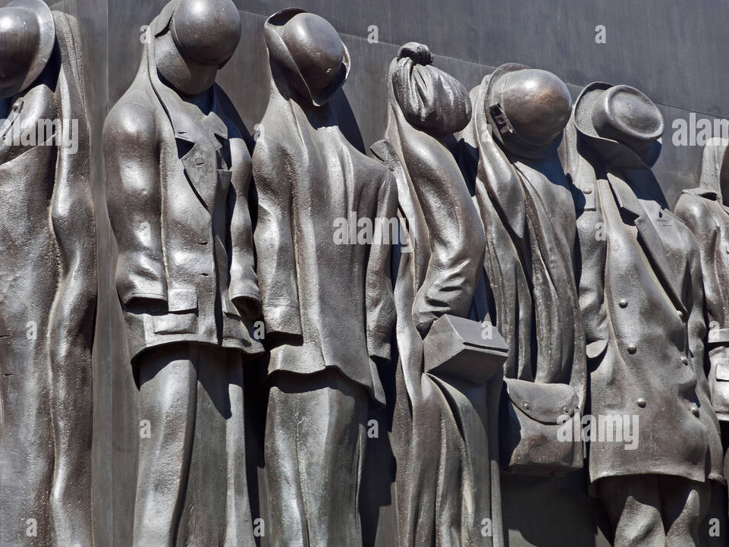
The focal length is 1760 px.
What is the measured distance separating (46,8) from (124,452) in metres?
2.61

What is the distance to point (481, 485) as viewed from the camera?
32.0 feet

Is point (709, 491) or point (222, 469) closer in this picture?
point (222, 469)

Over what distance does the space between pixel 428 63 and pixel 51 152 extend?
2.34 metres

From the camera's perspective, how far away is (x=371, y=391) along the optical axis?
9.40 metres

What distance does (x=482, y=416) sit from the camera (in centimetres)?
984

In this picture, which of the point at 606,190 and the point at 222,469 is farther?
the point at 606,190

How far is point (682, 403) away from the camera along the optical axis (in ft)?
34.4

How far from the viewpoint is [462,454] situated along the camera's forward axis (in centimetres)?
973

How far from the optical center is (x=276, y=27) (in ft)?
32.5

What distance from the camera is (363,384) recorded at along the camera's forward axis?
30.6 feet

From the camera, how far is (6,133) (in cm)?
957

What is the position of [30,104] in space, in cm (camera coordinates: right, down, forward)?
(-182, -92, 960)

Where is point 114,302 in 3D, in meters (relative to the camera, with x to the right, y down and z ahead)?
(-1.31, 0.15, 9.23)

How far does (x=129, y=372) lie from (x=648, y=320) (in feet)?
10.8

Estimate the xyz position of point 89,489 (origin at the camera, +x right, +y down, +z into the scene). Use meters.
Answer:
(-1.42, 1.12, 9.10)

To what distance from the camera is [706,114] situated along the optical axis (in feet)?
39.4

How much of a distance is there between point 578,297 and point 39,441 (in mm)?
3405

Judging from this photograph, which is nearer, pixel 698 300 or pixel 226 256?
pixel 226 256

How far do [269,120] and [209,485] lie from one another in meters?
2.10

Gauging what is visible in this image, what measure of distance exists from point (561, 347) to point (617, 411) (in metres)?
0.51
